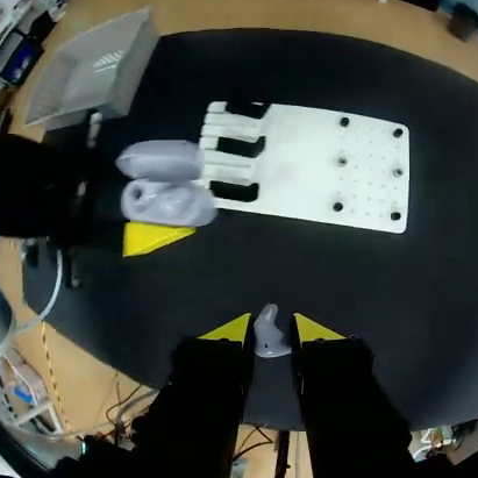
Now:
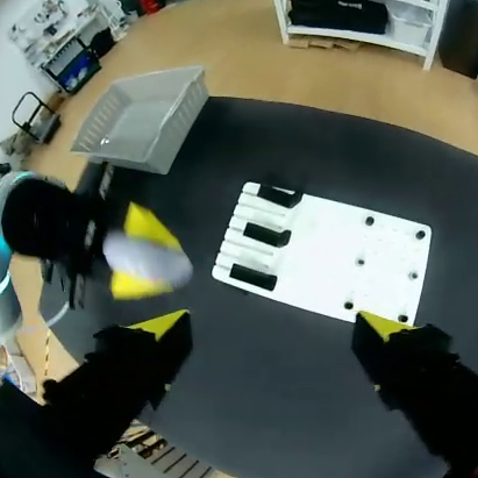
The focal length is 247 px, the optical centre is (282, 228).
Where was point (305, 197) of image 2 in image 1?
[274, 106]
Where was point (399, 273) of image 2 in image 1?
[383, 171]
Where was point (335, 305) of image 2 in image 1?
[324, 208]
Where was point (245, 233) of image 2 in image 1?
[218, 148]
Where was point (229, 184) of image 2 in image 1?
[193, 108]
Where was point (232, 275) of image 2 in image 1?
[210, 193]
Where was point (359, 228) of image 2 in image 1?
[335, 130]
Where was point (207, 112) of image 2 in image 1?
[161, 49]
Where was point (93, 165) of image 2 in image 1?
[53, 131]
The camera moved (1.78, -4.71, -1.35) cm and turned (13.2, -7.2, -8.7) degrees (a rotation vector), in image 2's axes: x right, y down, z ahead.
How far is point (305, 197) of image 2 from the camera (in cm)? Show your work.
In image 1: (274, 106)
Lens distortion: too large to triangulate
Depth by eye ≈ 36.4 cm
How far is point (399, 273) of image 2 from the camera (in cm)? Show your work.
In image 1: (383, 171)
Lens distortion: too large to triangulate
Depth by eye ≈ 31.1 cm
